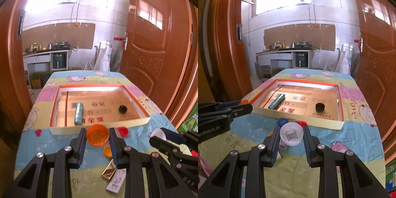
Q1. Range to the blue cap located at (282, 122) in cm?
A1. 24.2

Q2. Range to the white cap located at (291, 135) in cm?
A2. 11.4

Q3. Depth reading at the spot at pixel (343, 30) in cm?
A3. 149.5

Q4. Need depth of the spot at pixel (277, 84) from the camera. Report lengths in cm.
A4. 46.2

Q5. What's the distance to the spot at pixel (259, 172) from the camera position in cm?
A5. 4.5

Q6. Let me know the depth of the spot at pixel (353, 117). Report lengths in cm.
A6. 26.0

Q7. The spot at pixel (350, 110) or the spot at pixel (254, 94), farther from camera?
A7. spot at pixel (254, 94)

Q8. Could you estimate how far the spot at pixel (320, 37) is from the camera in cm?
A8. 173.8

